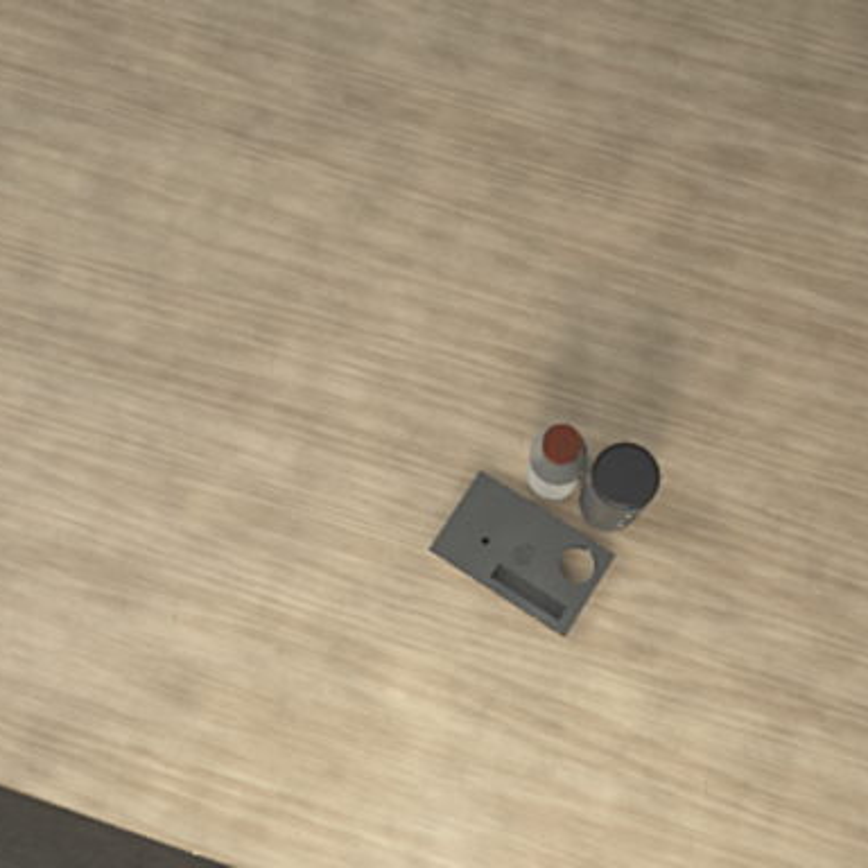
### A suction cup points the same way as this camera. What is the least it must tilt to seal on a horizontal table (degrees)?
13

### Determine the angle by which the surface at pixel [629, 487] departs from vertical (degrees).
90

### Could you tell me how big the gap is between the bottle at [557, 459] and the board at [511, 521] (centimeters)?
1

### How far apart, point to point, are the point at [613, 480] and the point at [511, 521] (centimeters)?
14

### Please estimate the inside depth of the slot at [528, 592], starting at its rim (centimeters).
1

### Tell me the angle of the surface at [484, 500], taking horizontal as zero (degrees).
0

